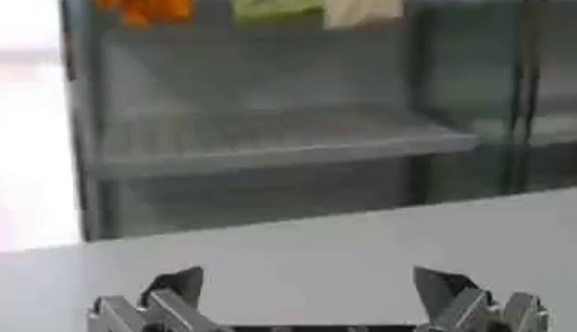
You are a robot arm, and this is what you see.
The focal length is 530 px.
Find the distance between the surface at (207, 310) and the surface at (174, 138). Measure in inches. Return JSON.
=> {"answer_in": 32.6}
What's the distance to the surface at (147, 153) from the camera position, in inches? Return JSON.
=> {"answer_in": 44.3}
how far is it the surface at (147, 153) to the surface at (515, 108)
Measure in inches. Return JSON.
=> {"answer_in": 32.7}
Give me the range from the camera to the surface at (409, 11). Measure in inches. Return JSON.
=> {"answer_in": 60.2}
